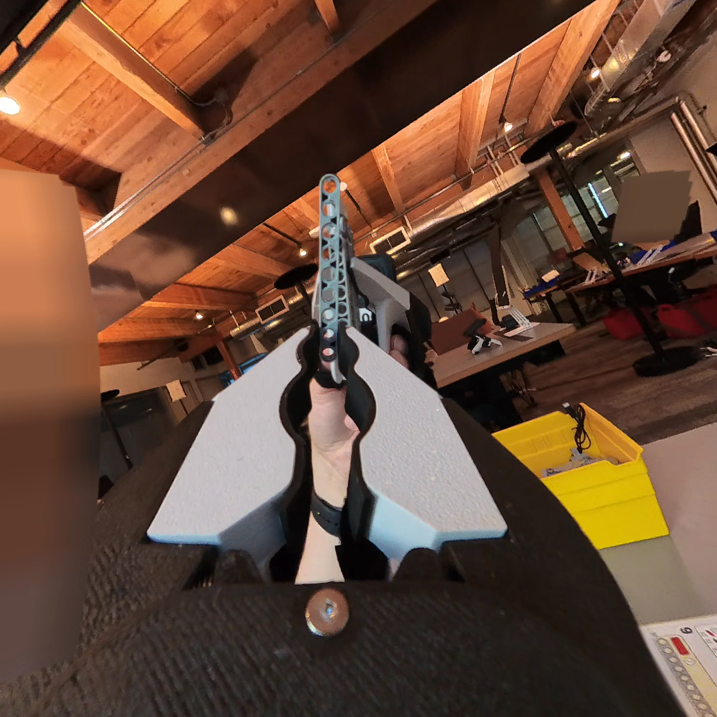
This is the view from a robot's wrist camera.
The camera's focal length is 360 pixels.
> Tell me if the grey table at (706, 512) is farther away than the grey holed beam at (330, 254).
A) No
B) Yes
B)
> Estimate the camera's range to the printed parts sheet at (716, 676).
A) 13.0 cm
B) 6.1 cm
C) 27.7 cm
C)
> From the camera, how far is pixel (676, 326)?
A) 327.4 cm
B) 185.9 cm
A)
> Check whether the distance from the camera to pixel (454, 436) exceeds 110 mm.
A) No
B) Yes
A)
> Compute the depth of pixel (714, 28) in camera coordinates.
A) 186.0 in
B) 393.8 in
A)
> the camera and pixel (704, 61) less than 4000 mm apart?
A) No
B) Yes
A)
